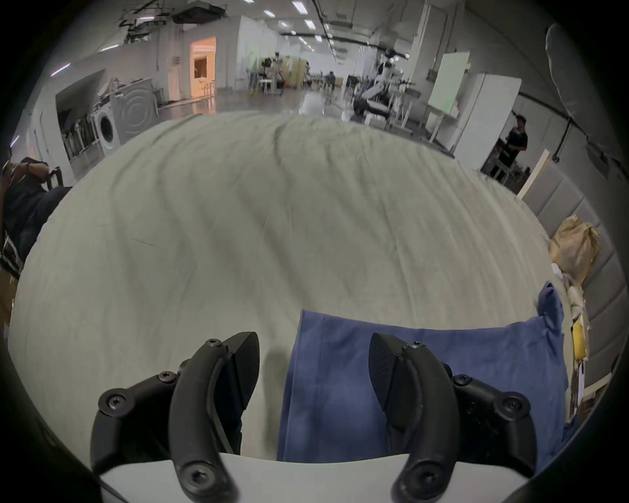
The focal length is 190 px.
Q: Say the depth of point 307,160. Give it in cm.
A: 29.7 cm
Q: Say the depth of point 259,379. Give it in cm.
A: 10.4 cm
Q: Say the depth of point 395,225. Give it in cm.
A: 22.1 cm
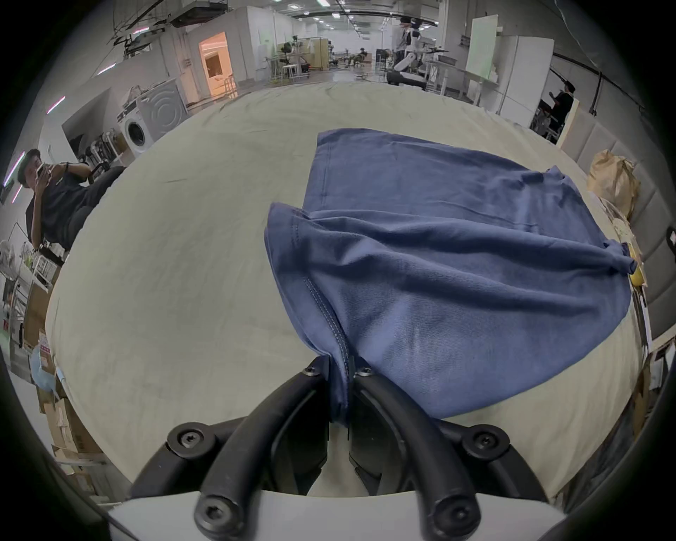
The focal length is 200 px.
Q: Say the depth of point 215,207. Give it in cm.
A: 18.1 cm
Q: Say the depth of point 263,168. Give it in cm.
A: 21.2 cm
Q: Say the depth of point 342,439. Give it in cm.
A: 8.7 cm
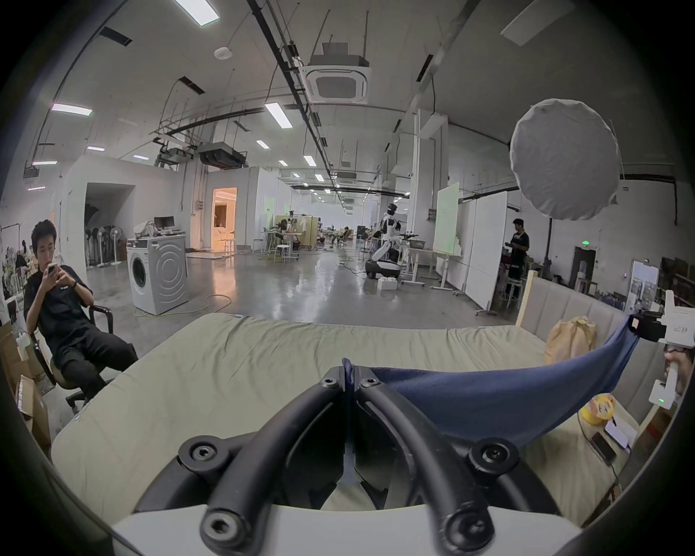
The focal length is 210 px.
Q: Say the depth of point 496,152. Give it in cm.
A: 539.9 cm
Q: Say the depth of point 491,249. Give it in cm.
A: 253.4 cm
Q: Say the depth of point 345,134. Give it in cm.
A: 610.5 cm
